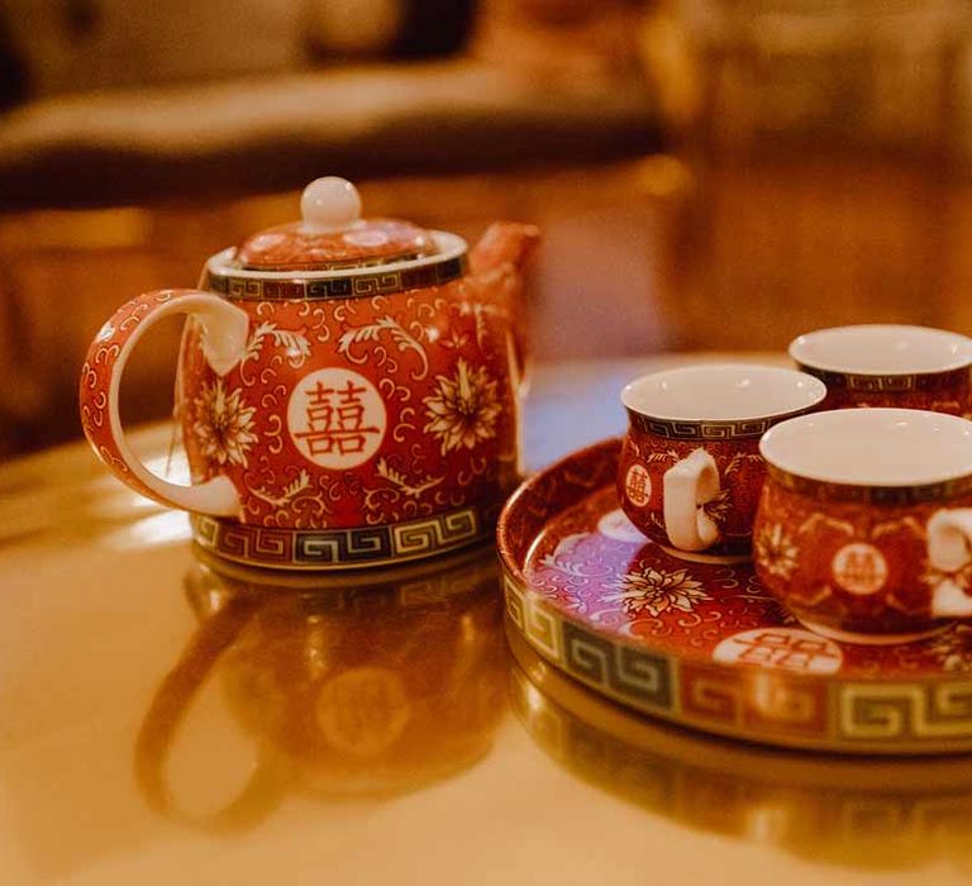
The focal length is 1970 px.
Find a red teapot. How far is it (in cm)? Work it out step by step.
Location: (334, 386)
Opposite edges: (95, 451), (520, 337)
Span in the image = sqrt((520 - 95)^2 + (451 - 337)^2) = 440 px
Real span: about 16.3 cm
Distance from the camera = focal length * real span / span in the image = 1970 * 16.3 / 440 = 73.0 cm
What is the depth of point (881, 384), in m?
0.71
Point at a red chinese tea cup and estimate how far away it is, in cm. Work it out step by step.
Location: (704, 453)
Opposite edges: (656, 539), (749, 365)
Span in the image = sqrt((749 - 656)^2 + (539 - 365)^2) = 197 px
Real span: about 6.9 cm
Distance from the camera = focal length * real span / span in the image = 1970 * 6.9 / 197 = 69.0 cm
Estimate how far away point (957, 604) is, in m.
0.61
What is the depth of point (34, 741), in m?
0.64
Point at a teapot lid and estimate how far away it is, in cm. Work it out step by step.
Location: (334, 237)
Opposite edges: (238, 247), (428, 232)
Span in the image = sqrt((428 - 238)^2 + (247 - 232)^2) = 191 px
Real span: about 7.2 cm
Distance from the camera = focal length * real span / span in the image = 1970 * 7.2 / 191 = 74.3 cm
